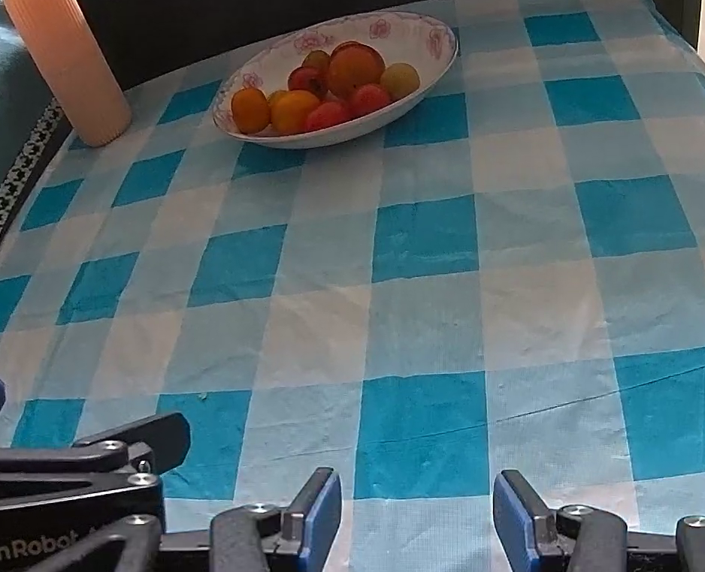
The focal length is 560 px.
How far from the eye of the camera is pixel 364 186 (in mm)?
339

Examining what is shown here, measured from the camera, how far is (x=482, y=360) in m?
0.239

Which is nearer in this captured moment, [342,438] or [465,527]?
[465,527]

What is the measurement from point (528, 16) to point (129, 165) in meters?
0.364

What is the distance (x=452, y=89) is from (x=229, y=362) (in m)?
0.246

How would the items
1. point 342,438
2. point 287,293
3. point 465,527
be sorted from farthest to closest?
point 287,293 → point 342,438 → point 465,527

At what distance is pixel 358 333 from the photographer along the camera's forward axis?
26.8 cm

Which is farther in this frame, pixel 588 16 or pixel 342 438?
pixel 588 16

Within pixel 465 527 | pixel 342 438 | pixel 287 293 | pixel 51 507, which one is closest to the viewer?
pixel 51 507

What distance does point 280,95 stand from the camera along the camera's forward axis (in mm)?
369

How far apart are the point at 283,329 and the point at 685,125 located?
0.891ft

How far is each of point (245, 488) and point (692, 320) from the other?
0.701 ft

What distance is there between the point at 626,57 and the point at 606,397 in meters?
0.283

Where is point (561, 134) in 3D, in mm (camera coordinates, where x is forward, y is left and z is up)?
(320, -126, 96)

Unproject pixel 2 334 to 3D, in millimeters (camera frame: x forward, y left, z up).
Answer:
(359, 263, -27)

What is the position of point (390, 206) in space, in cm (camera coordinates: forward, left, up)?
(32.0, -2.1, 4.6)

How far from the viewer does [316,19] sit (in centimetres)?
50.4

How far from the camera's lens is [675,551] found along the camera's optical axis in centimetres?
7.5

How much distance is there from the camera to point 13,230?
446 millimetres

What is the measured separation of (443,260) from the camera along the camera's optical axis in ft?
0.925

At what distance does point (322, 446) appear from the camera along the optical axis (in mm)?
235

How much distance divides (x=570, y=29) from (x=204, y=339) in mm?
364

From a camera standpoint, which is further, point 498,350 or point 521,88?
point 521,88
